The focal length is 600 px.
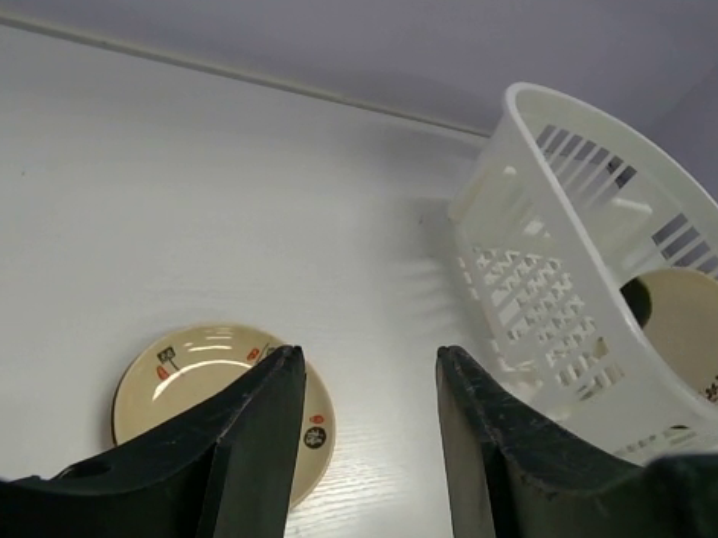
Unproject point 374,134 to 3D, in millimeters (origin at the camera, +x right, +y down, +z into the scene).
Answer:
(20, -166, 745)

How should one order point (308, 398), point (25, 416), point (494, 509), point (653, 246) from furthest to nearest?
point (653, 246) > point (308, 398) > point (25, 416) > point (494, 509)

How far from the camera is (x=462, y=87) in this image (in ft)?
2.715

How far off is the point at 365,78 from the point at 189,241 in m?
0.381

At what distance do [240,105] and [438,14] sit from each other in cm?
27.0

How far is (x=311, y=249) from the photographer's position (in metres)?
0.572

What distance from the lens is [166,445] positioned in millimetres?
85

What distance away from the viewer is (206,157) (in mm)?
592

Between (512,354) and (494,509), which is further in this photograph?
(512,354)

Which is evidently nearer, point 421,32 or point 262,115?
point 262,115

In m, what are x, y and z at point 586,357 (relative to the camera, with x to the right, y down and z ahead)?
(0.179, 0.070, 0.458)

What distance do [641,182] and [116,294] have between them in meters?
0.591

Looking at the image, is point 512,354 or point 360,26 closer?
point 512,354

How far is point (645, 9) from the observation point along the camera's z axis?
0.783 m

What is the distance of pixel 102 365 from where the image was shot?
1.359 feet

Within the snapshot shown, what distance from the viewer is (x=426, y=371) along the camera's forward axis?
53.2 centimetres

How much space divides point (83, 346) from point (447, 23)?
1.866 feet

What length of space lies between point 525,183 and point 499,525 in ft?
1.569

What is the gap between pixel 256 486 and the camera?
0.318 feet

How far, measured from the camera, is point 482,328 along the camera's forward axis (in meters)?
0.599

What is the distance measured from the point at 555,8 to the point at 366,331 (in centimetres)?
51.0

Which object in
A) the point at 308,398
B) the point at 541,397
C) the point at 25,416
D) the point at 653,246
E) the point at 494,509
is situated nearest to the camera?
the point at 494,509

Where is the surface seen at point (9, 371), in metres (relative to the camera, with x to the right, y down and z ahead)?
(-0.222, 0.065, 0.387)
